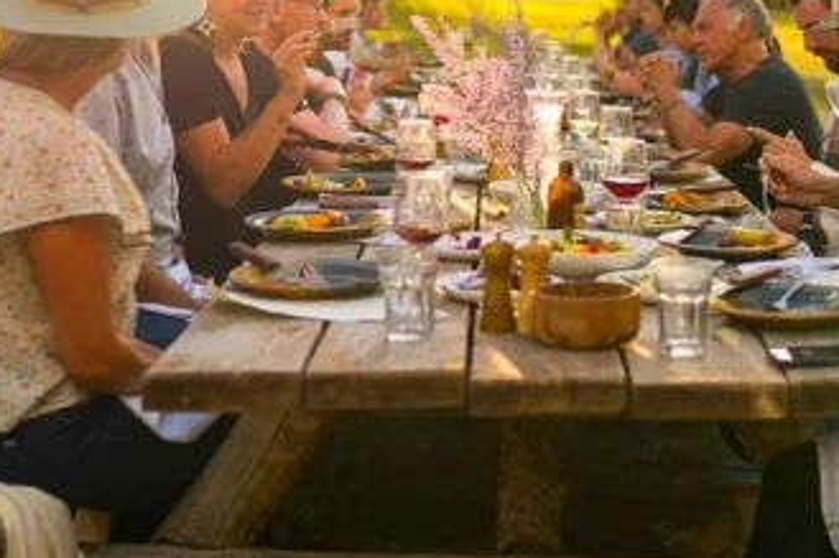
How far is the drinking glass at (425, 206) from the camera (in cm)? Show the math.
Edges: (423, 167), (423, 247)
True size ≈ 20.7 cm
Size in the image = 247 − 167 = 80 px
Focal length ≈ 1710 px
Distance = focal length × true size ÷ size in the image = 1710 × 20.7 ÷ 80 = 442.5 cm
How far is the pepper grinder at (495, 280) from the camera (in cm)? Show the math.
Edges: (497, 238), (497, 334)
True size ≈ 20.0 cm
Size in the image = 334 − 238 = 96 px
Distance = focal length × true size ÷ size in the image = 1710 × 20.0 ÷ 96 = 356.2 cm
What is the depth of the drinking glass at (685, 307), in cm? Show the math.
Edges: (679, 256), (690, 359)
True size ≈ 20.9 cm
Size in the image = √((690 − 679)² + (359 − 256)²) = 104 px
Distance = focal length × true size ÷ size in the image = 1710 × 20.9 ÷ 104 = 343.6 cm
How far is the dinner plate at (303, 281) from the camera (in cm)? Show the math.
Edges: (228, 278), (380, 279)
True size ≈ 34.8 cm
Size in the image = √((380 − 228)² + (279 − 278)²) = 152 px
Distance = focal length × true size ÷ size in the image = 1710 × 34.8 ÷ 152 = 391.5 cm
